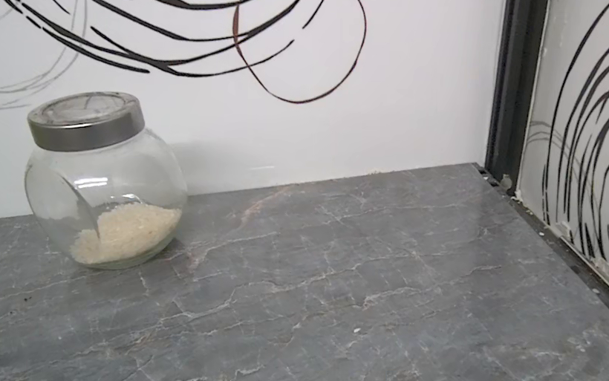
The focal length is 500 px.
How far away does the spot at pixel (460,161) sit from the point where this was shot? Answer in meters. 0.548
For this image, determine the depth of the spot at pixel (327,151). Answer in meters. 0.530
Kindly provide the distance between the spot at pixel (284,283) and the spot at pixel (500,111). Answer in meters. 0.308
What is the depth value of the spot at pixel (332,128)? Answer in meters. 0.523
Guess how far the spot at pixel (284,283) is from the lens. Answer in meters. 0.357
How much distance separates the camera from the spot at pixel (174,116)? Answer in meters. 0.505
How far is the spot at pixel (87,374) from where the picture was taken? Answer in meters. 0.299
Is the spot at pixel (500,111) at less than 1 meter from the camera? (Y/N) Y
